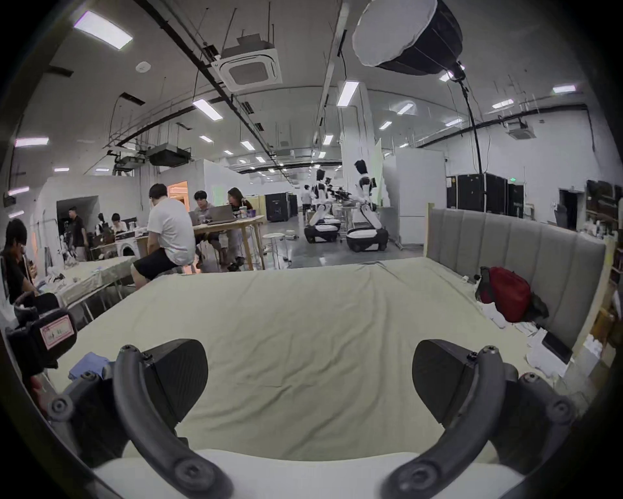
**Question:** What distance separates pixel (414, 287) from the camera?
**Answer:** 0.77 meters

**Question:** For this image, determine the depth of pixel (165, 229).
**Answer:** 1.30 meters

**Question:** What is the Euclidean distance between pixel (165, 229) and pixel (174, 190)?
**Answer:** 6.73 meters

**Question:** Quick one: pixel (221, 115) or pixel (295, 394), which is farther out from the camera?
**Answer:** pixel (221, 115)

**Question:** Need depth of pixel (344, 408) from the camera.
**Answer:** 0.29 meters

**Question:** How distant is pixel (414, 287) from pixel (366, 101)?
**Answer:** 6.62 meters

